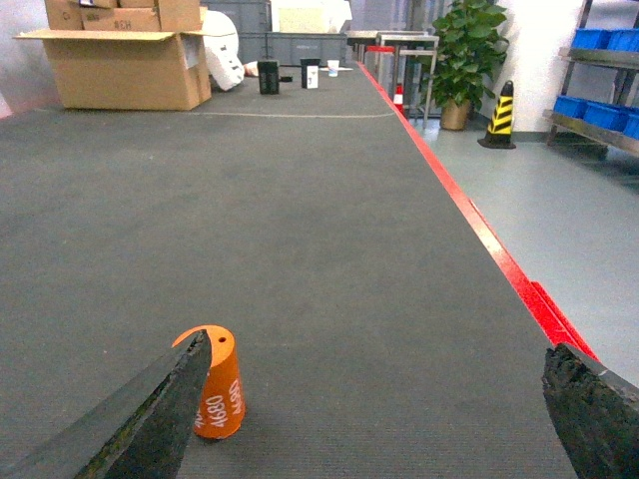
Between the spot at [456, 322] and the spot at [169, 463], the more distant from the lens is the spot at [456, 322].
The range from the camera to the spot at [13, 295] is 465 millimetres.
Seen from the camera, the spot at [319, 374] lies at a depth of 367 millimetres.
The camera is separated from the spot at [23, 261] by 530 millimetres.
The direct distance between the spot at [456, 322] and the spot at [13, 295] works out to 511 millimetres.
Measured point to point, the spot at [23, 261] and the spot at [206, 92] are 1221 millimetres apart.
The distance between the camera and the spot at [206, 92] comes out to 1568 millimetres.
